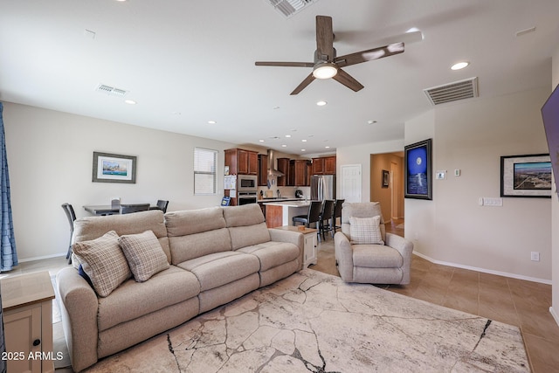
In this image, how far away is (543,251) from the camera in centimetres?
310

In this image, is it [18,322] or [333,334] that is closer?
[18,322]

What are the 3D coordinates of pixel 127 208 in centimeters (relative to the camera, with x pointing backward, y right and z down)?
(-371, -250, 36)

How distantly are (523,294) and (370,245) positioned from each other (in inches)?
71.8

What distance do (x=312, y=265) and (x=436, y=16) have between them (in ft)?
11.2

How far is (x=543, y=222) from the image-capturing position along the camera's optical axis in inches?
123

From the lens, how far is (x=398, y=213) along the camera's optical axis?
9.55 meters

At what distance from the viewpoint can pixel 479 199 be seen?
3.56 metres

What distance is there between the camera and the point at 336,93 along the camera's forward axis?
3.31 meters

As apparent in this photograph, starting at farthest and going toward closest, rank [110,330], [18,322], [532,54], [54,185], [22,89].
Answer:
[54,185] → [22,89] → [532,54] → [110,330] → [18,322]

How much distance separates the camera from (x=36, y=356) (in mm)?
1399

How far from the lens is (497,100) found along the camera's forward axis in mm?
3414

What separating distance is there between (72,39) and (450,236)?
5625mm

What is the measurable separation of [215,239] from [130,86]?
96.7 inches

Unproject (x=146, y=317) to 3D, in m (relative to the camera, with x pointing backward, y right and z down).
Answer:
(-1.84, -1.09, 1.07)

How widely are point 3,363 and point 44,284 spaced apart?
3.03ft

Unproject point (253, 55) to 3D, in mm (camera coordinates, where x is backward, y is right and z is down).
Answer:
(-2406, -276, -1404)

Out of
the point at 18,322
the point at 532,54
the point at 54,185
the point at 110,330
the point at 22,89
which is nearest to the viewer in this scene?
the point at 18,322

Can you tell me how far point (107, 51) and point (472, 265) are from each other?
18.7 ft

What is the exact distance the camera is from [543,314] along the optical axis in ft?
7.66

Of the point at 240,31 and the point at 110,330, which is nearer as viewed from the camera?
the point at 110,330

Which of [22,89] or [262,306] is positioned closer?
[262,306]

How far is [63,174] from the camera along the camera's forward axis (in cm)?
422
